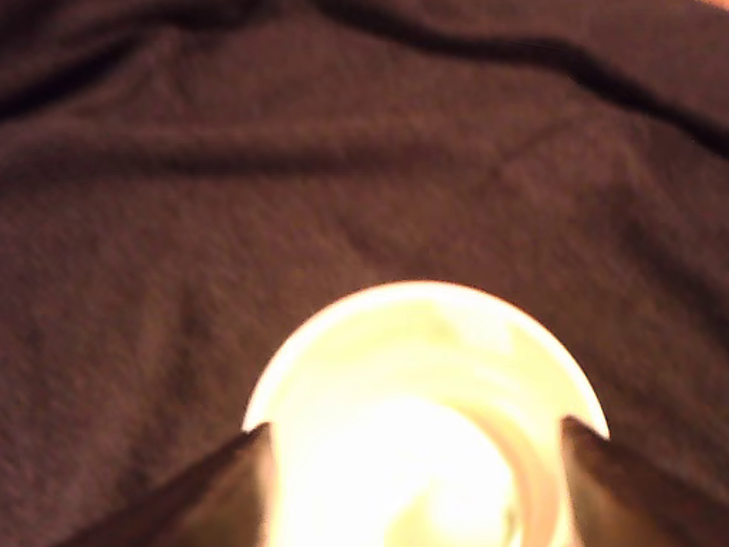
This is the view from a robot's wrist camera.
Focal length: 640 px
the mug near (428, 446) → the capsule near (442, 536) length (cm):
2
the surface at (267, 87) to the surface at (510, 263) straight line (cm):
14
farther from camera (the surface at (57, 434) vs the capsule near (442, 536)):
surface at (57, 434)
the mug near (428, 446) depth estimate (cm):
16
less depth (the surface at (509, 380) vs the surface at (510, 263)):
surface at (509, 380)
camera-to-surface at (479, 186) distance (cm):
26
